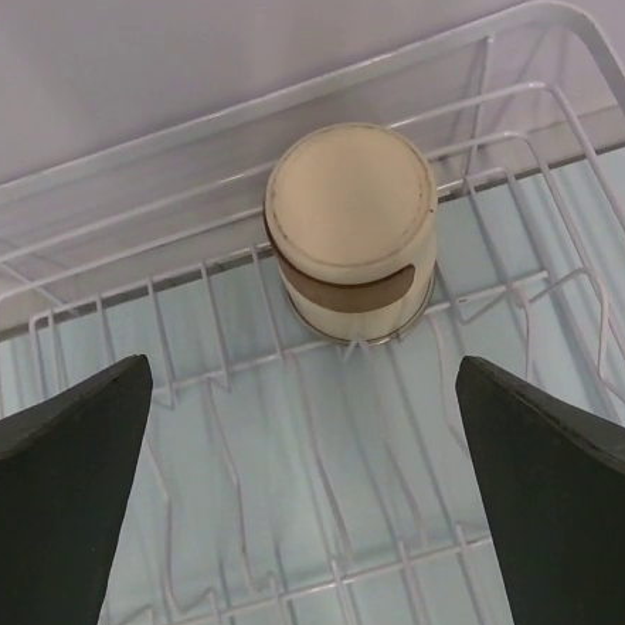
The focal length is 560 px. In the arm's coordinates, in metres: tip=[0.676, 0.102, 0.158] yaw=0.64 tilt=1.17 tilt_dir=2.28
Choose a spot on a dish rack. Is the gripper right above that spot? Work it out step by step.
Dish rack: at (315, 530)
Going straight down, the gripper lands at: (346, 410)
Gap right in the picture ≈ -0.016 m
Gap up in the picture ≈ -0.054 m
Picture right, in the arm's axes = (cos(yaw), sin(yaw)) = (cos(0.64), sin(0.64)) = (0.802, 0.597)
Picture up, in the arm's axes = (-sin(yaw), cos(yaw)) = (-0.597, 0.802)
Move = gap right × picture right + gap up × picture up = -0.016 × (0.802, 0.597) + (-0.054) × (-0.597, 0.802) = (0.019, -0.053) m
Target = tip + move = (0.676, 0.102) + (0.019, -0.053) = (0.695, 0.049) m
Distance to move = √(0.019² + (-0.053)²) = 0.056 m
Lined up (within 0.02 m)? 0.056 ≥ 0.02, so no
